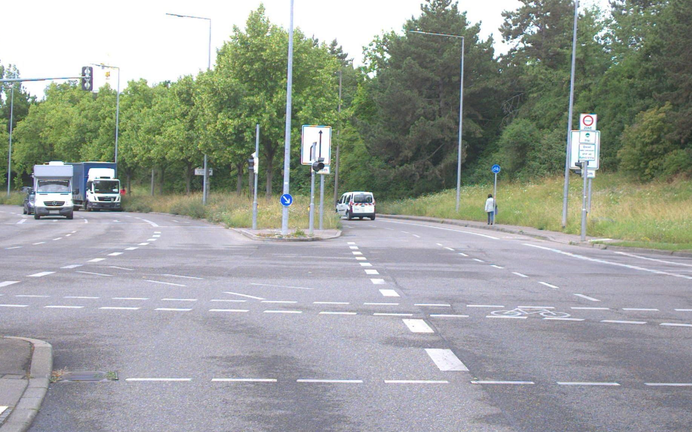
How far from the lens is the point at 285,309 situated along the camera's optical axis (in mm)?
16849

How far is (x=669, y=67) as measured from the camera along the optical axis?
7466 cm

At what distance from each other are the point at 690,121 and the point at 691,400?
62648 mm

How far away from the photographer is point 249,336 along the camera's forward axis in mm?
13321

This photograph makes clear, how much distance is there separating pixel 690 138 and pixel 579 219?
17221 mm

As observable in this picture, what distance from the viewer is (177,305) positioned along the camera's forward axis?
17176 millimetres

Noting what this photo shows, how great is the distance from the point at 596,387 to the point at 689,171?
61552 mm

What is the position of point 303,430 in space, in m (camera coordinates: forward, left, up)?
(8.26, 0.27, -1.37)

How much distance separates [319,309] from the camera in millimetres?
16809

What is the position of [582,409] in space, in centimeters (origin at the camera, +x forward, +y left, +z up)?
(911, -166, -136)

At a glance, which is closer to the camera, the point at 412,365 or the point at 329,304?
the point at 412,365

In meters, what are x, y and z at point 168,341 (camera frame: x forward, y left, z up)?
(12.76, 1.76, -1.23)

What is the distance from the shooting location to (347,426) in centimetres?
849

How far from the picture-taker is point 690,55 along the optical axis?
75.8 metres

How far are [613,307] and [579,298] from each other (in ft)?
5.86

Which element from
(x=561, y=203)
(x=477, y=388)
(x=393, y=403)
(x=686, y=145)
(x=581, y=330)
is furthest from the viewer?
(x=686, y=145)

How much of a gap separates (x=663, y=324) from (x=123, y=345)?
655cm

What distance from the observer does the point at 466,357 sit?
11.8 m

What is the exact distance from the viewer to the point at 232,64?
7031 cm

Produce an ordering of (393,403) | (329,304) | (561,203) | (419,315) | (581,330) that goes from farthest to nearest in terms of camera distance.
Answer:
(561,203), (329,304), (419,315), (581,330), (393,403)

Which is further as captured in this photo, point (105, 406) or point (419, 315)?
point (419, 315)

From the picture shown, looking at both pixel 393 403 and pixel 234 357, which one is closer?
pixel 393 403

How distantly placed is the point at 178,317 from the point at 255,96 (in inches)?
1852
